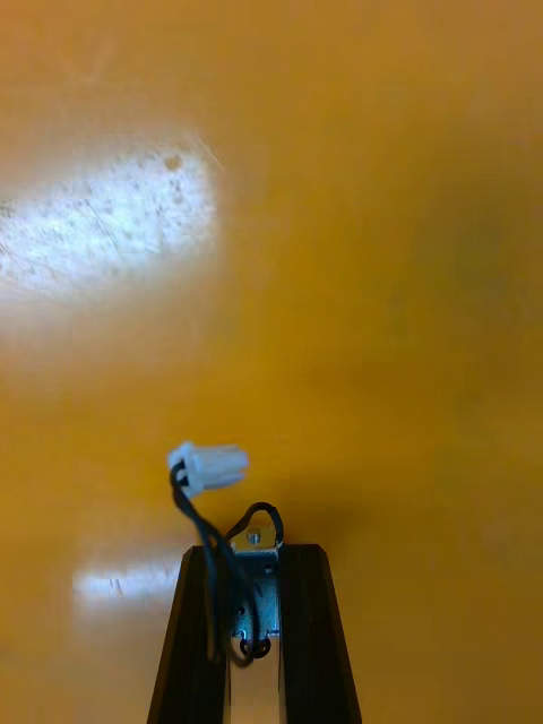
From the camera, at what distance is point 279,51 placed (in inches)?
3.30

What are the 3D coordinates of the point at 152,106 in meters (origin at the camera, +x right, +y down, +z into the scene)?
(-0.021, -0.048, 0.087)

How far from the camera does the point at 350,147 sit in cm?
8.7

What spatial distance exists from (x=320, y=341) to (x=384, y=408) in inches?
0.82

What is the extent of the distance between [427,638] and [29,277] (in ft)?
0.422

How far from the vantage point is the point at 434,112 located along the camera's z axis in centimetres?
8.5

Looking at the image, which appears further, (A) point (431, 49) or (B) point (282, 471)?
(B) point (282, 471)

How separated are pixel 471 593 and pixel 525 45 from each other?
118mm

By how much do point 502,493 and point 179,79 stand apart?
112 millimetres

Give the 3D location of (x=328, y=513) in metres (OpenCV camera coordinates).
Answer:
(0.016, 0.038, 0.104)

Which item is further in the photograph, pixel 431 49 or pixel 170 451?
pixel 170 451

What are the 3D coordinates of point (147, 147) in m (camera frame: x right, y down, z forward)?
(-0.023, -0.041, 0.089)

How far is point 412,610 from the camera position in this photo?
0.358ft

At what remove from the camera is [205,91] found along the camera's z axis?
3.38 inches

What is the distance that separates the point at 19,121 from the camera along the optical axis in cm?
8.9

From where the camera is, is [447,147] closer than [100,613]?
Yes

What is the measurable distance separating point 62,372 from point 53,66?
0.205 feet

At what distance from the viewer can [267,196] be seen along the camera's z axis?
0.294 feet

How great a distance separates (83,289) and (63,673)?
105 millimetres

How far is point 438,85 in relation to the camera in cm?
8.4

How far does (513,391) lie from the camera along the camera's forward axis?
0.096 meters
